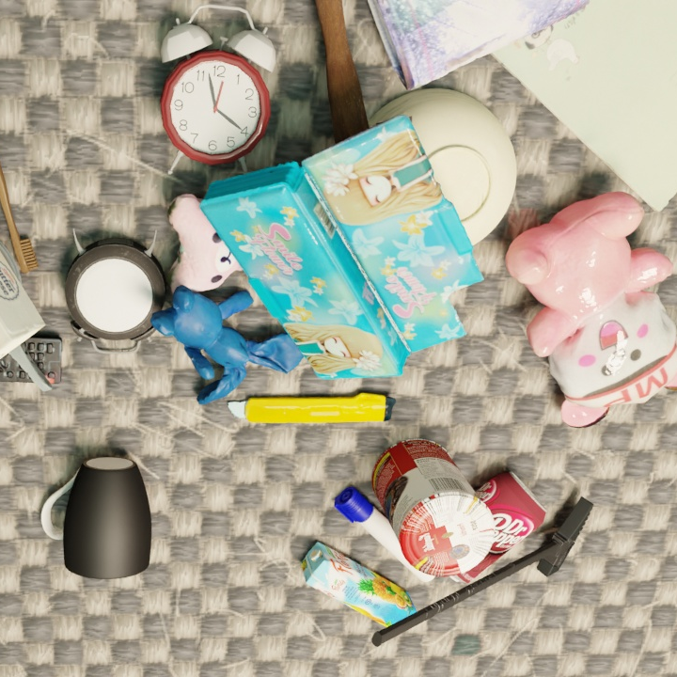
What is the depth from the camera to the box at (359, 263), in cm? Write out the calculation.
Edges: (289, 163), (395, 376)
Real size across the view ~ 19.8 cm
Size in pixels = sqrt((395 - 289)**2 + (376 - 163)**2) = 238 px
Focal length ~ 860 px
Depth = focal length * real size / size in pixels = 860 * 19.8 / 238 = 71.5 cm
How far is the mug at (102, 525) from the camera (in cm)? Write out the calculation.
Edges: (99, 456), (99, 579)
Real size across the view ~ 12.0 cm
Size in pixels = 579 - 456 = 123 px
Depth = focal length * real size / size in pixels = 860 * 12.0 / 123 = 83.9 cm
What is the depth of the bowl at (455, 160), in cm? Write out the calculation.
Edges: (391, 100), (497, 225)
Real size across the view ~ 14.3 cm
Size in pixels = sqrt((497 - 391)**2 + (225 - 100)**2) = 164 px
Depth = focal length * real size / size in pixels = 860 * 14.3 / 164 = 75.0 cm
